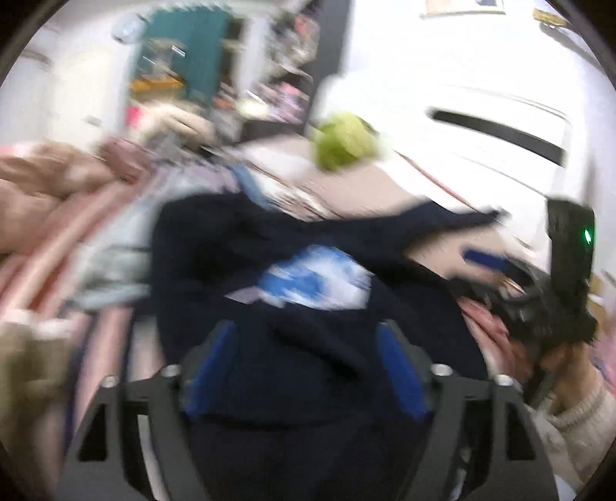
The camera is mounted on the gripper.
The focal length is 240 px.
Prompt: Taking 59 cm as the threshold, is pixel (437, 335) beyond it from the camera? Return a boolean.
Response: false

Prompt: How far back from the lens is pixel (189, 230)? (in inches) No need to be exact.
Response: Estimated at 11 in.

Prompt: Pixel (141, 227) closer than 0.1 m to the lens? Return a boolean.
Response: false

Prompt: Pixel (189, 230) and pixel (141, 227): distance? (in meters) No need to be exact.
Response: Roughly 0.09 m in a straight line.

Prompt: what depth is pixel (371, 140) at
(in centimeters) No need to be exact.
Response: 82 cm.

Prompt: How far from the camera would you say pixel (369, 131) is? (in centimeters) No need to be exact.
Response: It's about 81 cm away.

